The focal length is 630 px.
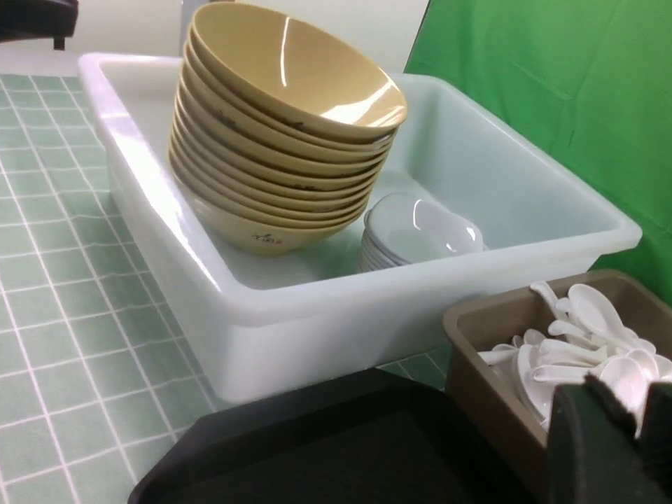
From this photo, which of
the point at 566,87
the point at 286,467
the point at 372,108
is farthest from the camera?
the point at 566,87

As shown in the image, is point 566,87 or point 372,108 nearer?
point 372,108

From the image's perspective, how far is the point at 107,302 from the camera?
0.600 metres

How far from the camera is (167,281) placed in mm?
589

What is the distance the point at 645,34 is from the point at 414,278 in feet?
1.391

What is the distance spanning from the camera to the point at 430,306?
0.571 meters

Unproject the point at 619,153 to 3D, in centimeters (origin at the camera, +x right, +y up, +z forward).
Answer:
(33.4, 11.6, 73.0)

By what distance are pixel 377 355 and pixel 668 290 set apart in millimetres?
355

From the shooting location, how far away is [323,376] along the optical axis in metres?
0.584

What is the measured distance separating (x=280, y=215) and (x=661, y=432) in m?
0.523

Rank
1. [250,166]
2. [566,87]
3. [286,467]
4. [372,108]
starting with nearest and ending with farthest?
[286,467] → [250,166] → [372,108] → [566,87]

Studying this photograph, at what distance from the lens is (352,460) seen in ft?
1.720

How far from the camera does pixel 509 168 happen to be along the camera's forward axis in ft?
2.718

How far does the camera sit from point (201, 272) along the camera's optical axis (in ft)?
1.464

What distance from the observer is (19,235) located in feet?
2.114

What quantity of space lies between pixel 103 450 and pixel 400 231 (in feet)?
1.166

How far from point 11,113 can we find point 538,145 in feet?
2.170

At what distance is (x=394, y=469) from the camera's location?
0.528 meters

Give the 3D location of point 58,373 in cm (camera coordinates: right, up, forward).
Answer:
(-22.0, -9.7, 52.6)

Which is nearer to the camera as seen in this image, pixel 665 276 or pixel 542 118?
pixel 665 276

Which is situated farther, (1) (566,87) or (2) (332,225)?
(1) (566,87)

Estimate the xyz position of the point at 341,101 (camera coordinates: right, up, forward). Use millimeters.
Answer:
(7, 160, 680)

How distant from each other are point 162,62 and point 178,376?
349 millimetres
